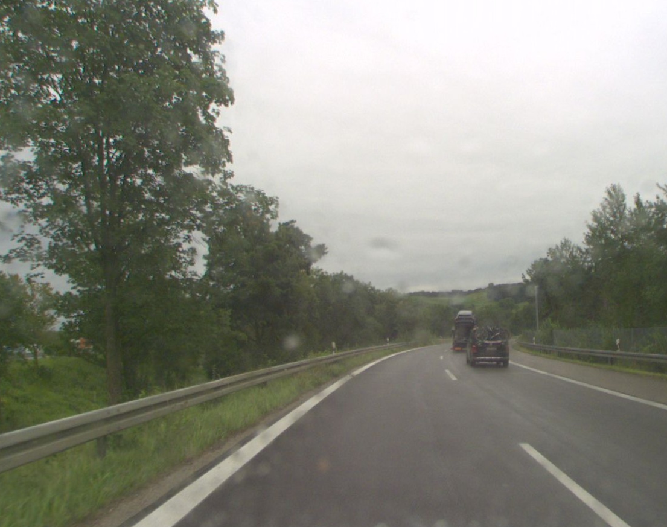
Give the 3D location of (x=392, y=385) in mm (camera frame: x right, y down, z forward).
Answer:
(1907, 3831, 18135)

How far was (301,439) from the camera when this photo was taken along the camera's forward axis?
28.1ft

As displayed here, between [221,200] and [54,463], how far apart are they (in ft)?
39.0

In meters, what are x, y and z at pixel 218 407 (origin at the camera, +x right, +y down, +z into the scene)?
(-2.05, 2.61, 10.69)

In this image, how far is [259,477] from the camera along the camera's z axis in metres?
6.37

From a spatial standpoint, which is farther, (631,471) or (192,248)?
(192,248)

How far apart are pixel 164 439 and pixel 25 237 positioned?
1323 cm

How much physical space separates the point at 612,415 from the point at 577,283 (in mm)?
44081

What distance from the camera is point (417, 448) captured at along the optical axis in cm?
772

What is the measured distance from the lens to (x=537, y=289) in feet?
217

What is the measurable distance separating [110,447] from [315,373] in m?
13.3

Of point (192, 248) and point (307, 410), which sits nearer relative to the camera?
point (307, 410)

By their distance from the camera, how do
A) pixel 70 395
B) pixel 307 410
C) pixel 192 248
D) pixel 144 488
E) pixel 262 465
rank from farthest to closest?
1. pixel 70 395
2. pixel 192 248
3. pixel 307 410
4. pixel 262 465
5. pixel 144 488

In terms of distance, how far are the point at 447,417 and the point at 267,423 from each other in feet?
10.9

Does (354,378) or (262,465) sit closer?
(262,465)

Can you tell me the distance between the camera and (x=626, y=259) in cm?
3383

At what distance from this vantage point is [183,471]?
21.7ft

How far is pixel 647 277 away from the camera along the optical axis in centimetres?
2784

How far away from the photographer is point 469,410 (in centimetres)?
1148

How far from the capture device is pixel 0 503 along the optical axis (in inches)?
182

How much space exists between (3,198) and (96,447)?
13.7 metres

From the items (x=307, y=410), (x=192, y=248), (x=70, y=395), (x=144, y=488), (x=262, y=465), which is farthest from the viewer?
(x=70, y=395)

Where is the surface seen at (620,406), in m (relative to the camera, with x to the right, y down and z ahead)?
(6.30, 3.07, 11.97)
